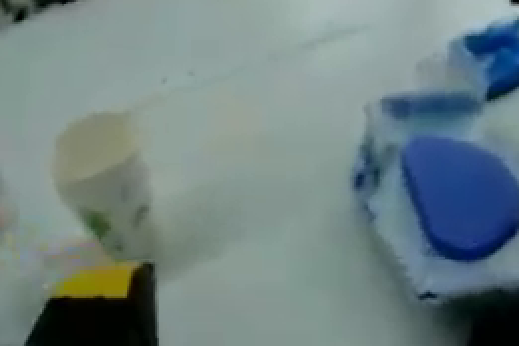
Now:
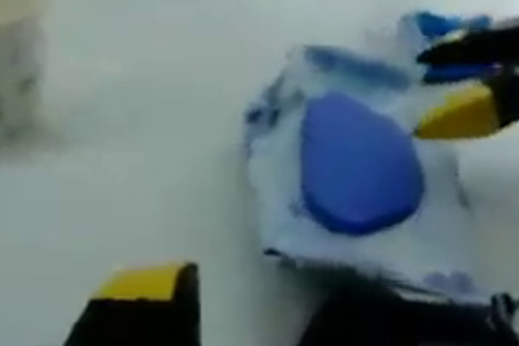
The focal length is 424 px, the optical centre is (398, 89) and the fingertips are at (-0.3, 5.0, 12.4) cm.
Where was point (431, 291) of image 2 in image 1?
out of view
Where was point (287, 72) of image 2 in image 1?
[372, 129]
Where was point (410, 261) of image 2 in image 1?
out of view
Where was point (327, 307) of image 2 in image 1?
[478, 324]
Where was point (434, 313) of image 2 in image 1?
out of view
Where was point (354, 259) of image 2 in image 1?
[492, 279]
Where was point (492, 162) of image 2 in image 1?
out of view
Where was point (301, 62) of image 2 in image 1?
[380, 116]
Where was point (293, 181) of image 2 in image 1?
[416, 228]
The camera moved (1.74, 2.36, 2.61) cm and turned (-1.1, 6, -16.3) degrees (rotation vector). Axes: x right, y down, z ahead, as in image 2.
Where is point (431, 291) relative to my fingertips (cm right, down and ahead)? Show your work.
In image 1: out of view, so can't triangulate
Depth by eye ~ 16.1 cm
Right of the camera ~ 1.4 cm
Down from the camera ~ 8.4 cm
Offset = (right, down, depth) - fingertips = (1.4, 8.4, 16.1) - (-0.3, 5.0, 12.4) = (1.7, 3.4, 3.7) cm
Would the fingertips close on that exact spot? no
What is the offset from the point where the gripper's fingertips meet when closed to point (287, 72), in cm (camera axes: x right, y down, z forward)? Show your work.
In image 1: (372, 129)
Lens distortion: small
Without the rotation = (372, 129) rotated by (1.1, -6, 16.3) degrees = (318, 106)
Parallax in y = 106 - 72 = 34 px
Pixels from centre = 106 - 89 = 17 px
Depth = (focal length * move down - pixels from centre * move ahead) / parallax = (424 * 2.36 - 17 * 2.61) / 34 = (1000.64 - 44.37) / 34 = 956.27 / 34 = 28.1 cm
Right of the camera ~ -7.6 cm
Down from the camera ~ -1.1 cm
Offset = (right, down, depth) - fingertips = (-7.6, -1.1, 28.1) - (-0.3, 5.0, 12.4) = (-7.3, -6.1, 15.7) cm
Would the fingertips close on that exact spot? no
